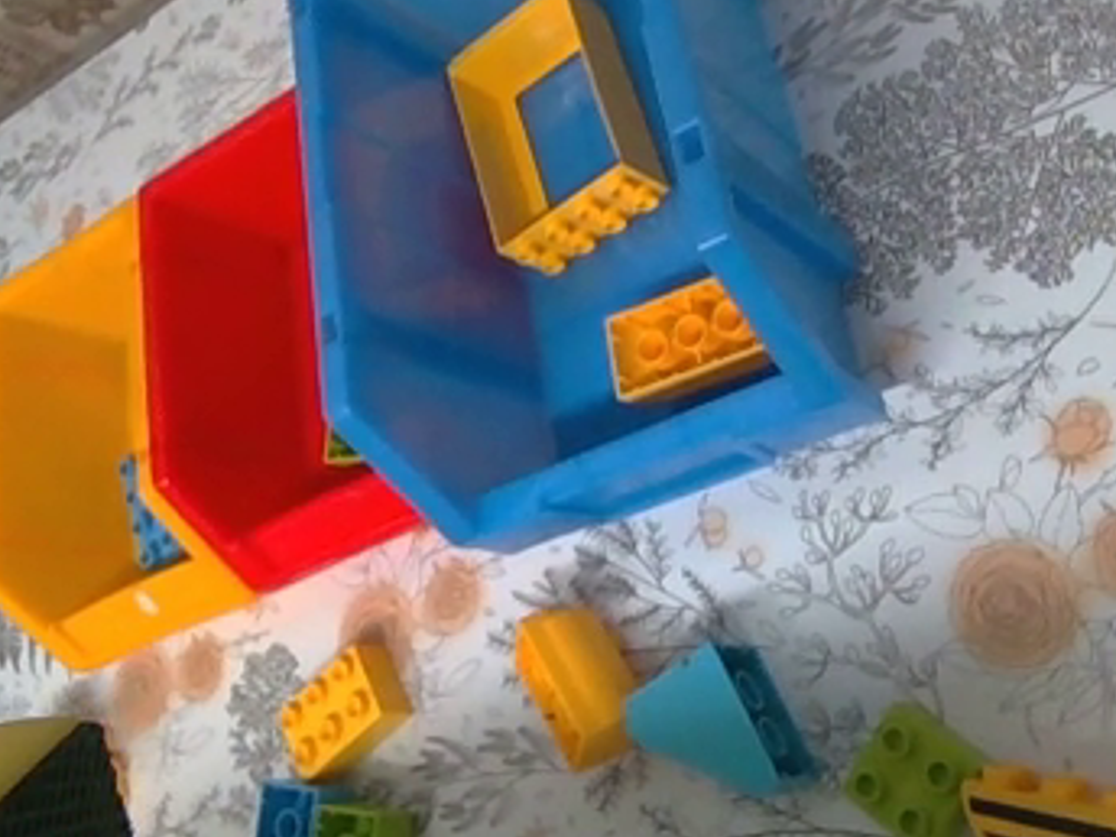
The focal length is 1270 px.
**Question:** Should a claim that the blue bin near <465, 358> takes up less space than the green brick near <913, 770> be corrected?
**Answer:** yes

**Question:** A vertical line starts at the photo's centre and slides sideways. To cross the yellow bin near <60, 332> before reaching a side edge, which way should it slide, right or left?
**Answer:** left

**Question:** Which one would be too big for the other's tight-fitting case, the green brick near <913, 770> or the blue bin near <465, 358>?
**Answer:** the blue bin

